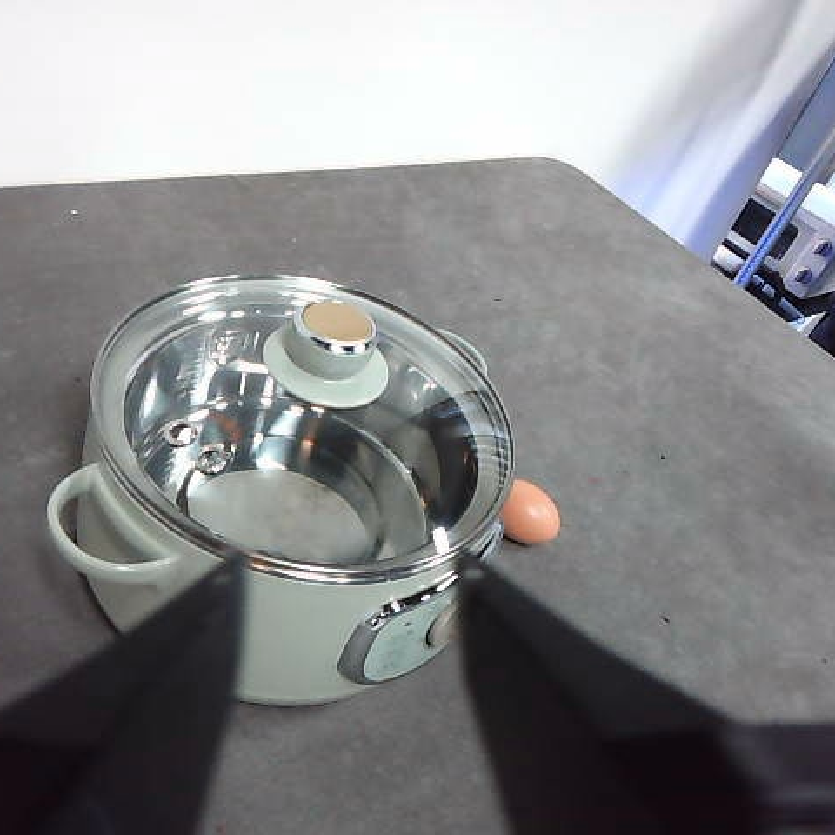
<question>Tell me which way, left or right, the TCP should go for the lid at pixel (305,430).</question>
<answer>Left.</answer>
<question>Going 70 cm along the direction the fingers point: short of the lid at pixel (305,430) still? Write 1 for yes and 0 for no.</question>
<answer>0</answer>
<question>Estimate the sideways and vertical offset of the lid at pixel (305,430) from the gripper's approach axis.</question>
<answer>3.1 cm to the left; 12.7 cm down.</answer>
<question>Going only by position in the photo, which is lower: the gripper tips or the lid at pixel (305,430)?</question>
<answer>The gripper tips.</answer>
